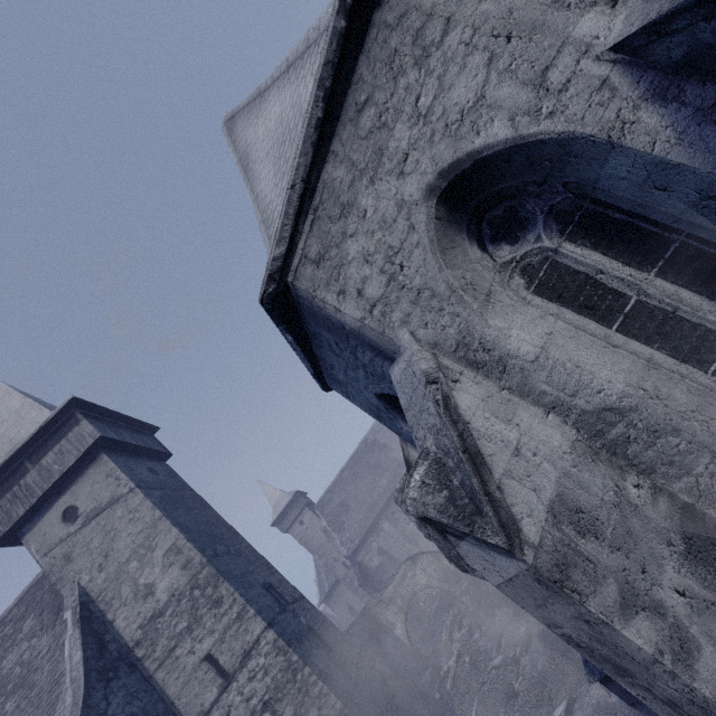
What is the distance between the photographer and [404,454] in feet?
18.0

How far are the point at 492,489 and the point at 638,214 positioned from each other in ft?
7.28

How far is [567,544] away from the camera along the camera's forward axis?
2.14 metres

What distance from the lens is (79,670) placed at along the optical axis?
767cm

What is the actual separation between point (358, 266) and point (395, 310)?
0.51 meters

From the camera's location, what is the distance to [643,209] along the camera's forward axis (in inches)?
99.0

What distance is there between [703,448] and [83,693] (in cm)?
1108

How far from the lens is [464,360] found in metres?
2.93

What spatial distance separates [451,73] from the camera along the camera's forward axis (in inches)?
101

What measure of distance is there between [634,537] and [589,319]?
5.06ft

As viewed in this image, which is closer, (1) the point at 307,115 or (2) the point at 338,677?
(1) the point at 307,115

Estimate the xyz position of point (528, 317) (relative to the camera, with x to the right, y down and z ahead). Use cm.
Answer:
(134, -32, 282)

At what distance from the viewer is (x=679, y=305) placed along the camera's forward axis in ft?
8.54

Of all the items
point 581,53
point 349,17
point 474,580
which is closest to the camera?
point 581,53

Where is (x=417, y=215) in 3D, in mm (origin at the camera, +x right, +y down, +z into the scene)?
(477, -1137, 2854)

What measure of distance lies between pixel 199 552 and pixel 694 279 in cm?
1130

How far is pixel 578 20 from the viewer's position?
2.25 m

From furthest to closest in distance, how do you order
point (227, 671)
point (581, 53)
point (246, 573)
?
point (246, 573)
point (227, 671)
point (581, 53)

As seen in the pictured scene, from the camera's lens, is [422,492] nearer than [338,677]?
Yes

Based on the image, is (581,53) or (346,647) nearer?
(581,53)

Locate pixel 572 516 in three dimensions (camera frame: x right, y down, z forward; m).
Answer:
(1.35, 1.00, 2.26)

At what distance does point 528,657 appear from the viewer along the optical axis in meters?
10.8

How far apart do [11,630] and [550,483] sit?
1507 centimetres
